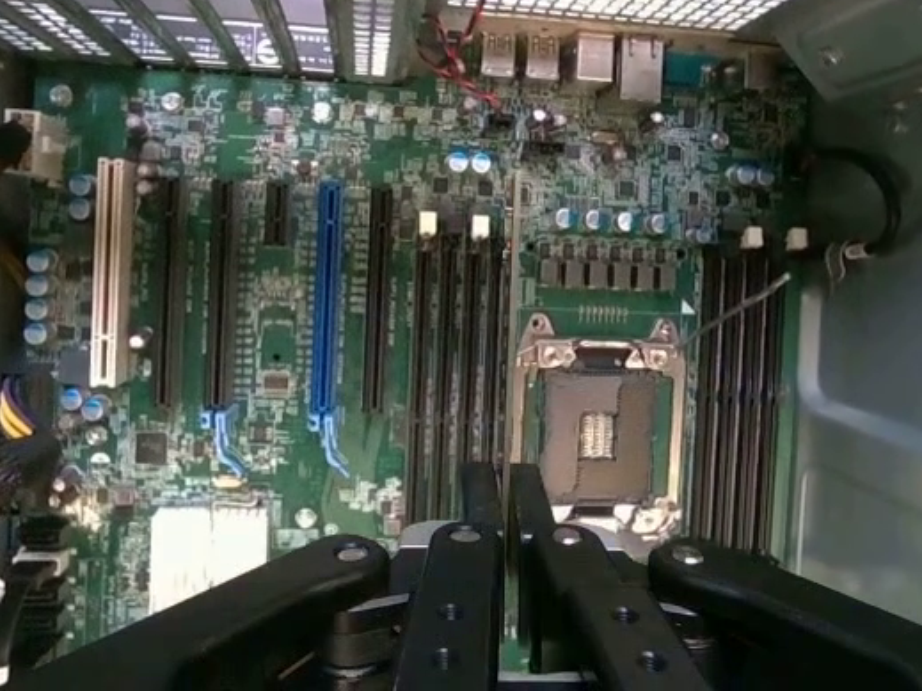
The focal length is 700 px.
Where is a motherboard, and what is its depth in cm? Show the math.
Pixel: (315, 295)
Opposite edges: (26, 359), (700, 307)
Apparent size = √((700 - 26)² + (359 - 307)²) = 676 px
Physical size ≈ 27.5 cm
Depth = focal length × physical size / apparent size = 700 × 27.5 / 676 = 28.5 cm
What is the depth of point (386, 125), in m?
0.286
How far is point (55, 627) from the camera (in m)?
0.266
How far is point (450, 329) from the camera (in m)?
0.287
